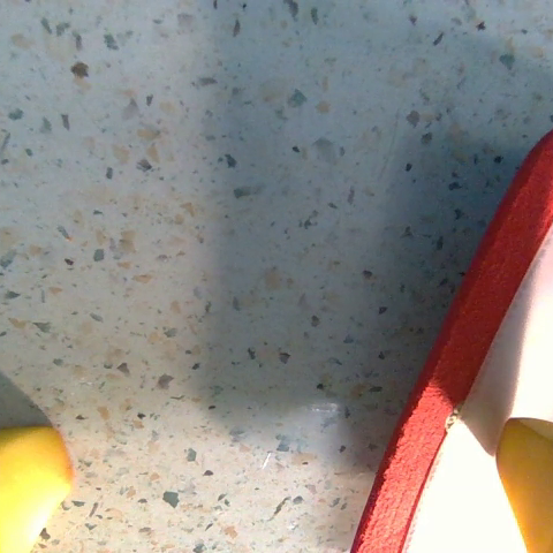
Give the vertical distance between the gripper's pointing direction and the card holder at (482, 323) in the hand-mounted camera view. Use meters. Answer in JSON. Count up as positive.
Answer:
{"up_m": 0.028}
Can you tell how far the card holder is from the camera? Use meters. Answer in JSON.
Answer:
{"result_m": 0.082}
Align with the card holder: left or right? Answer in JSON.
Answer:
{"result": "right"}
